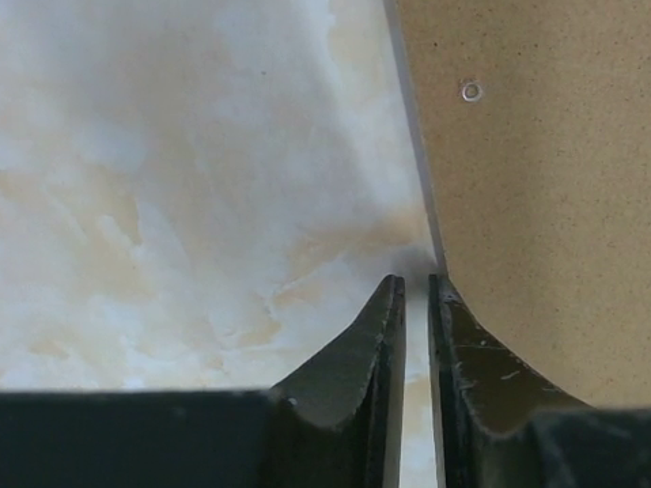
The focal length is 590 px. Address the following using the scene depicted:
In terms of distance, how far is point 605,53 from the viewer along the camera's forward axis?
111 mm

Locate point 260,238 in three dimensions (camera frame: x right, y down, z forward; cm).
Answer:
(-1.6, -0.2, 15.3)

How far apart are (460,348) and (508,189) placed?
0.05 meters

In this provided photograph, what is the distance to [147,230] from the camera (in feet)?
0.53

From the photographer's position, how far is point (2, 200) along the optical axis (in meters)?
0.17

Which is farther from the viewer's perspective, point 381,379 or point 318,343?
point 318,343

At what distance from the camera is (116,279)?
17.0 cm

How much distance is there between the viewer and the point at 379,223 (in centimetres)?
14.4

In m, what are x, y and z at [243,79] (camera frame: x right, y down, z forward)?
(-0.018, -0.037, 0.135)

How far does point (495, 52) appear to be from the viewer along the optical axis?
0.384ft

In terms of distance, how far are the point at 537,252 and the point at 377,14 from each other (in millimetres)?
66

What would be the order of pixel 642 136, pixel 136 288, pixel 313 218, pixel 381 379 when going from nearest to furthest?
pixel 381 379 → pixel 642 136 → pixel 313 218 → pixel 136 288

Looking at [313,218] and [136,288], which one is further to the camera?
[136,288]

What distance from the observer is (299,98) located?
134 millimetres

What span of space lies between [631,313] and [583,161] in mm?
43

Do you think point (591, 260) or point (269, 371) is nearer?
point (591, 260)

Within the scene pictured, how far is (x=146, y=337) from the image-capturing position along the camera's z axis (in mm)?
178

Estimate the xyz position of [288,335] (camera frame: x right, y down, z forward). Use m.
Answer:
(-0.009, 0.025, 0.166)

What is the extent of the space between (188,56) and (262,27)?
1.9 centimetres

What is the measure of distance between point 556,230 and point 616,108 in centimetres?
3.1

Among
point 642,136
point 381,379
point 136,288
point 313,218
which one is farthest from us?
point 136,288

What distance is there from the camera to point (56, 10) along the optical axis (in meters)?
0.14

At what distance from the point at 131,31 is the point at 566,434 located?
0.429 ft
